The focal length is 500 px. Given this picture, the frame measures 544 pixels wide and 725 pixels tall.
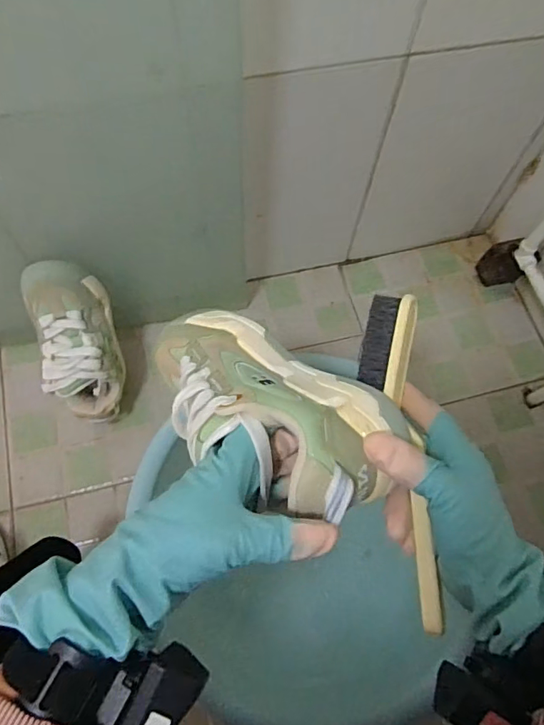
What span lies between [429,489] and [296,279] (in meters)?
0.626

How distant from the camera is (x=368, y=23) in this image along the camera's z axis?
0.512m

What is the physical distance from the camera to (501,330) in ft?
2.858

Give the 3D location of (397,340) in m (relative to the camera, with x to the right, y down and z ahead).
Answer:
(0.093, -0.017, 0.374)

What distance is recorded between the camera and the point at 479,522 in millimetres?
305

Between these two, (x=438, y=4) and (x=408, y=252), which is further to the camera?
(x=408, y=252)

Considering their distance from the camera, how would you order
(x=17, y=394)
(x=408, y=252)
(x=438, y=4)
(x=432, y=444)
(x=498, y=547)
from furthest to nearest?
(x=408, y=252) → (x=17, y=394) → (x=438, y=4) → (x=432, y=444) → (x=498, y=547)

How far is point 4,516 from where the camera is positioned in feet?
2.414

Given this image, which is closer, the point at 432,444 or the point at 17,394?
the point at 432,444

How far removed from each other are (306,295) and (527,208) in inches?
15.40

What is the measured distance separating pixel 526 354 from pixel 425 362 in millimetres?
167

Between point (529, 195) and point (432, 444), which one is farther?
point (529, 195)

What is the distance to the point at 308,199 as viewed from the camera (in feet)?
2.444

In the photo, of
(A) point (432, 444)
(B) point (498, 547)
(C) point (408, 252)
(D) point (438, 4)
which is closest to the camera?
(B) point (498, 547)

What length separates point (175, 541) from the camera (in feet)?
0.893

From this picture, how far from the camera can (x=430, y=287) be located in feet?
2.909

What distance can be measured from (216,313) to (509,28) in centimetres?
47.5

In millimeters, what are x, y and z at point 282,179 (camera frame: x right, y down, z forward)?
(14, -252, 691)

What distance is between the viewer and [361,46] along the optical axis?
1.741 ft

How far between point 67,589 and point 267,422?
0.477 ft

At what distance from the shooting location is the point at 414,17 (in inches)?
20.35

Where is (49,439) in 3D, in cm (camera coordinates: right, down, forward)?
(-34.7, 12.1, 78.6)

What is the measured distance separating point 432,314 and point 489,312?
0.098m
